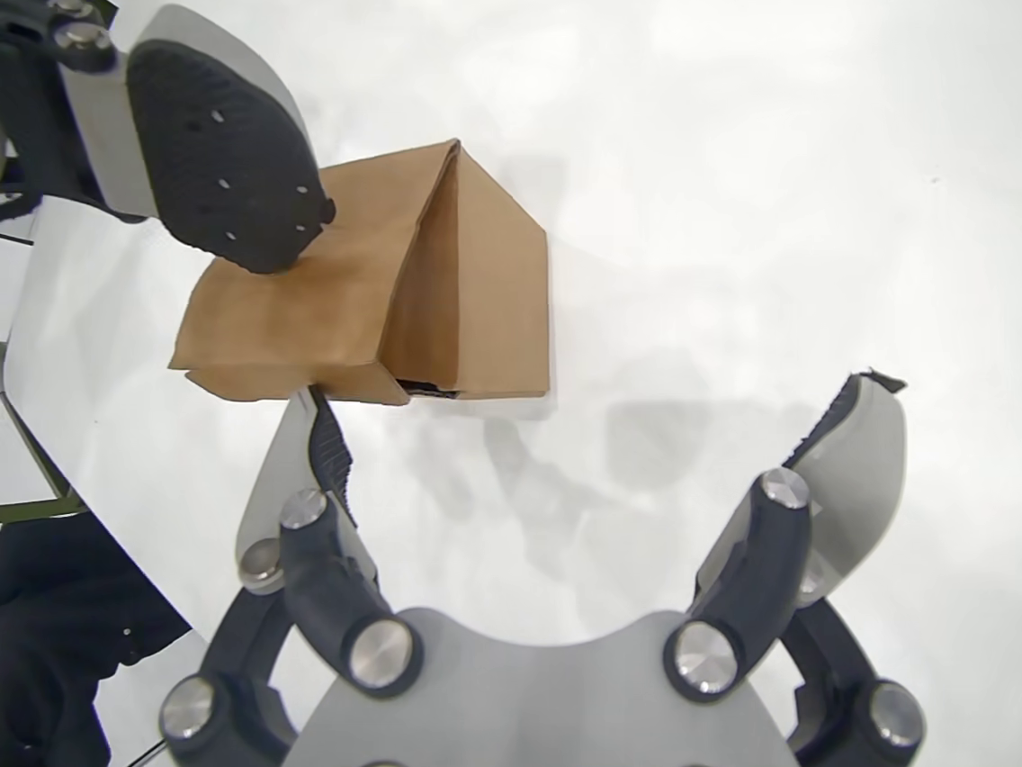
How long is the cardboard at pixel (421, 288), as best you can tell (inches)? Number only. 5.2
